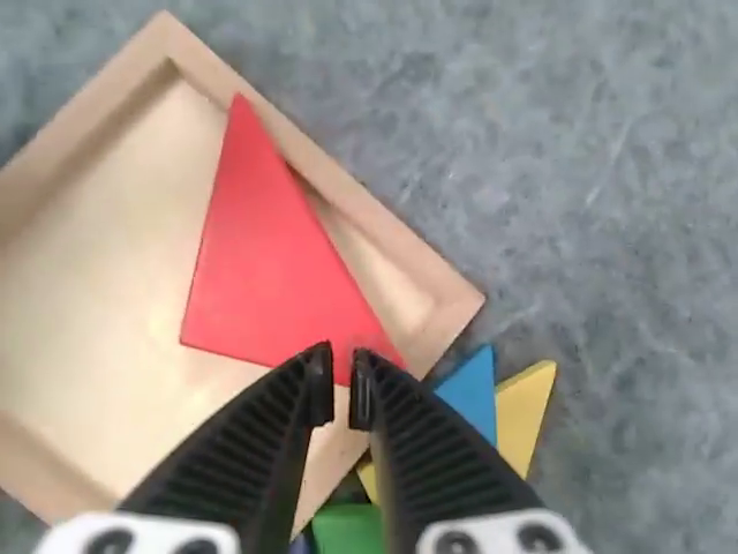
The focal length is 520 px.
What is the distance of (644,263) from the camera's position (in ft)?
0.57

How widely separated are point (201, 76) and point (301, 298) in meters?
0.07

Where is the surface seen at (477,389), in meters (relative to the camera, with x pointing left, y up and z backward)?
(-0.033, -0.034, -0.149)

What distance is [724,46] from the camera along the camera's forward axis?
0.18 meters

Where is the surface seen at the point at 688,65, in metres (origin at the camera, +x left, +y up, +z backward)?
(-0.111, 0.070, -0.179)

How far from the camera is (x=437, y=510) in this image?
0.08 m

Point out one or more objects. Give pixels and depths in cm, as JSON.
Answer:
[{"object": "red triangle", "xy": [271, 271], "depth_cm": 14.2}]

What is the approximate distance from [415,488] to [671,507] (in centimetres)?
13.4

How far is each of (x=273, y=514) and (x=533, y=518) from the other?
39 mm

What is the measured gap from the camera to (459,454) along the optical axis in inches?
3.59

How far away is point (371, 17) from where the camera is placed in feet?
0.54

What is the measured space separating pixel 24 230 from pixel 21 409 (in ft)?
0.16

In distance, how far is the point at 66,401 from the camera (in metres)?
0.14

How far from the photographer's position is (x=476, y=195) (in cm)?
16.6

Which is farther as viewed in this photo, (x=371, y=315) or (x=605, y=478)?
(x=605, y=478)

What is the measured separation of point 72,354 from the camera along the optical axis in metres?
0.14

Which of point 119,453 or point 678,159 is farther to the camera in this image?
point 678,159

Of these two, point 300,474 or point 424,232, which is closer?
point 300,474
